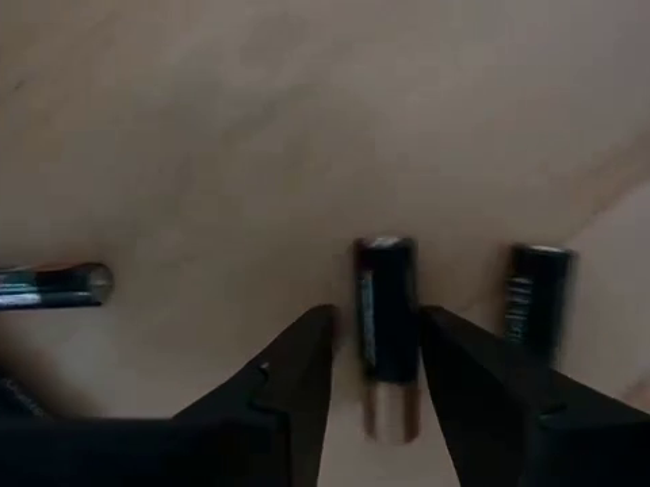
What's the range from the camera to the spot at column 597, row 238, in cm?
10.7 centimetres

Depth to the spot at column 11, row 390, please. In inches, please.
4.2 inches

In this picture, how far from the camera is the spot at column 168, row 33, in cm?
9.6 centimetres

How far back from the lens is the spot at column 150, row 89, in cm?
9.8 centimetres

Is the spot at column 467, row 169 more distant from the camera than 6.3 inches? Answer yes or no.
no

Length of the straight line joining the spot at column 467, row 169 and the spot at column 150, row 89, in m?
0.074 metres

